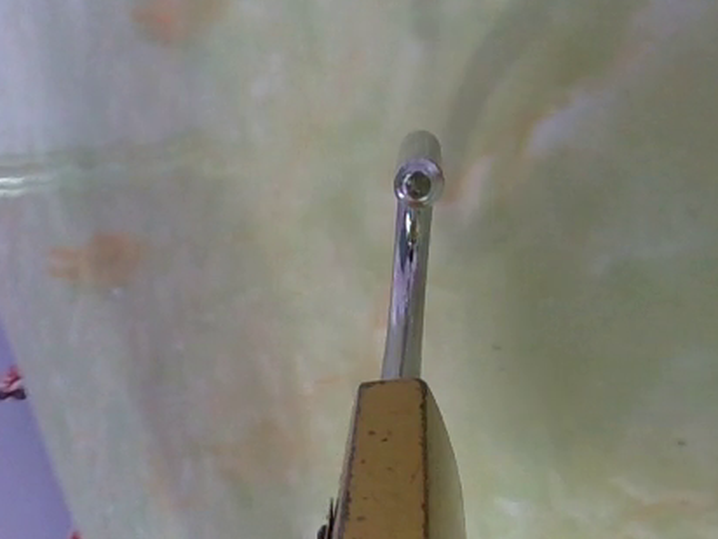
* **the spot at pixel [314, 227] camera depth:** 17.0 centimetres
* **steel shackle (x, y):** [410, 278]
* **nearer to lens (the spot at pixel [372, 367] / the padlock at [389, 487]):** The padlock at [389, 487]
